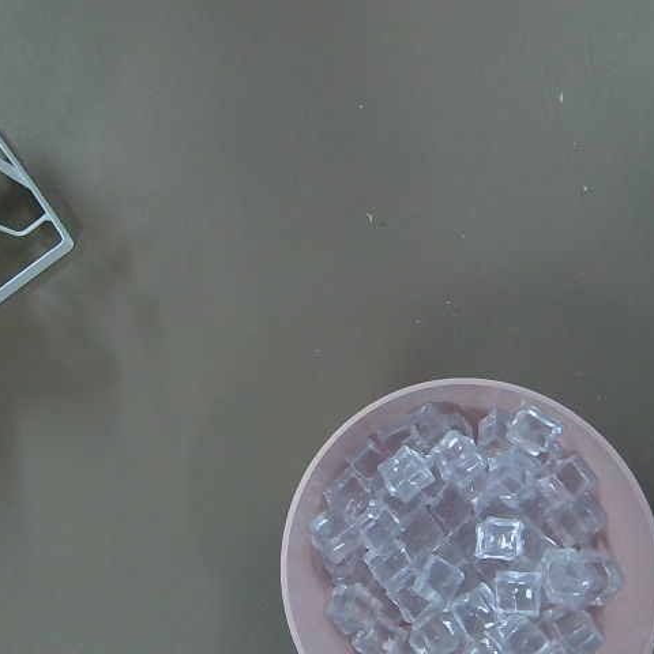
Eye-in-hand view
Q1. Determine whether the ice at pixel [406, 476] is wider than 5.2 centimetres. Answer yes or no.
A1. no

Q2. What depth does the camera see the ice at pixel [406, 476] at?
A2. 37.1 centimetres

